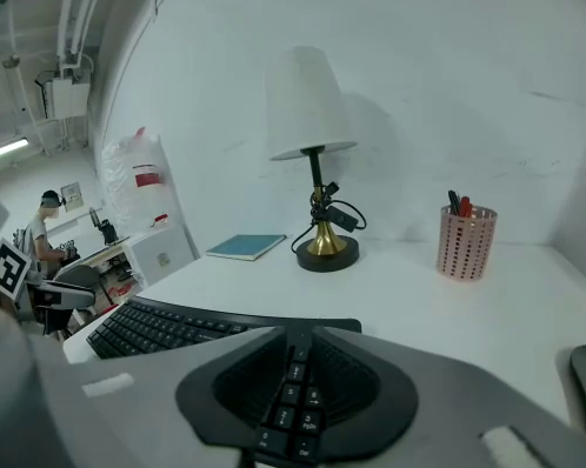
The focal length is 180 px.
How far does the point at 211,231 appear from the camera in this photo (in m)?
0.75

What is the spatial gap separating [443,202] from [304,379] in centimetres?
39.4

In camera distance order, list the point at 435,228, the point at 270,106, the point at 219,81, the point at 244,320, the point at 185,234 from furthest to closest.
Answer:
1. the point at 185,234
2. the point at 219,81
3. the point at 435,228
4. the point at 270,106
5. the point at 244,320

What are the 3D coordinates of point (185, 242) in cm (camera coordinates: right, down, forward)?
(-57.7, 4.6, 87.5)

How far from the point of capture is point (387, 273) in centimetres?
27.3

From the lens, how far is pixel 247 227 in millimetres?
614

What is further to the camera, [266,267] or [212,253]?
[212,253]

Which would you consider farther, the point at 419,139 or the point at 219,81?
the point at 219,81

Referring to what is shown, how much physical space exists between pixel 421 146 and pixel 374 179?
11.9cm

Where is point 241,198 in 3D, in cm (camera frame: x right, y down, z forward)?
(-17.1, -12.0, 57.8)

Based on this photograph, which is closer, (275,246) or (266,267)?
(266,267)

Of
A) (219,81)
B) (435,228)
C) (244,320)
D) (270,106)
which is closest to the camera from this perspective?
(244,320)

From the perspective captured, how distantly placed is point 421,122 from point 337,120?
191mm

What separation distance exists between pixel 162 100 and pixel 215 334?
104.6 centimetres

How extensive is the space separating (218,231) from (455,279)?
30.11 inches

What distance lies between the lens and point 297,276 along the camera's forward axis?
1.064 ft

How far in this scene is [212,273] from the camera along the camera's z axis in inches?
15.83

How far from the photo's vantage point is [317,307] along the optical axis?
9.47 inches

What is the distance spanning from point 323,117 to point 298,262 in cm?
27.1

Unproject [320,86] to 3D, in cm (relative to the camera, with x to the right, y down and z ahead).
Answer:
(4.0, -22.5, 22.4)

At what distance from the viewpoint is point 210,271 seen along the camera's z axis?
42.0 centimetres

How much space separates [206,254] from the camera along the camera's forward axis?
0.53 metres

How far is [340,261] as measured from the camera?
1.036 feet
